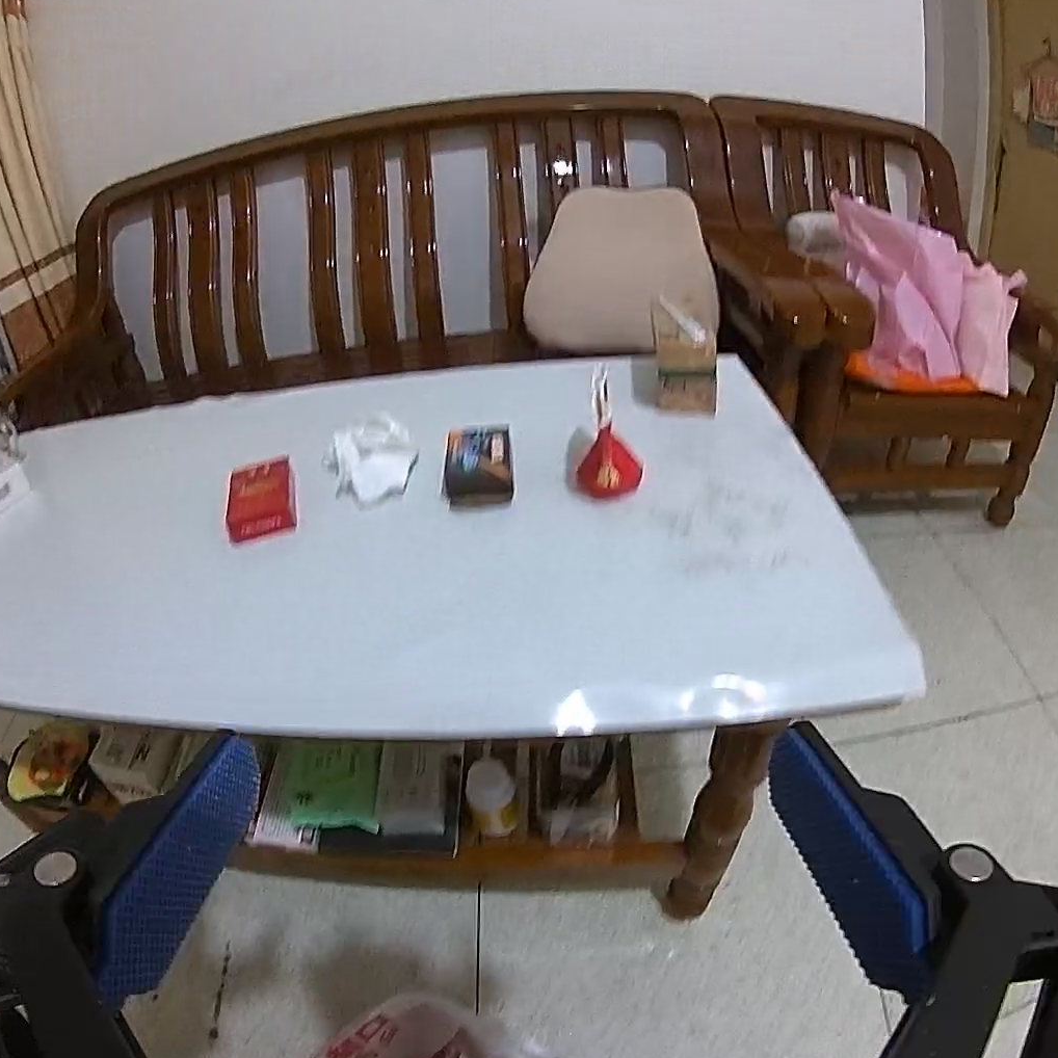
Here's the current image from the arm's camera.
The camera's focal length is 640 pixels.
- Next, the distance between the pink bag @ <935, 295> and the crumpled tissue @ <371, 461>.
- approx. 1.098m
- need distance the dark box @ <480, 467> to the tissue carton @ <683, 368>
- approx. 0.210m
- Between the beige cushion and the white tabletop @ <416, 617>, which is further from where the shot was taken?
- the beige cushion
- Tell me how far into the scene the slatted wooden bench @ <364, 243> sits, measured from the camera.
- approx. 1.364m
